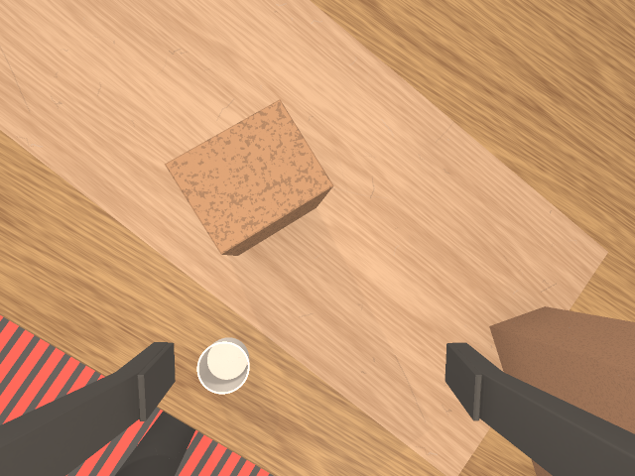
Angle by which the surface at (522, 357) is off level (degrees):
90°
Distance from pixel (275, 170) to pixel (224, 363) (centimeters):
16 centimeters
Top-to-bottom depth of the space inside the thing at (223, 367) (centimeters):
2 centimeters
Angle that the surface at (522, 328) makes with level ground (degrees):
90°
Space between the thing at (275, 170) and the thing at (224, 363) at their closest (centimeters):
6 centimeters
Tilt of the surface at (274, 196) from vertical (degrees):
90°
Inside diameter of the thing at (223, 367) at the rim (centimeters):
3 centimeters
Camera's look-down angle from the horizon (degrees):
83°
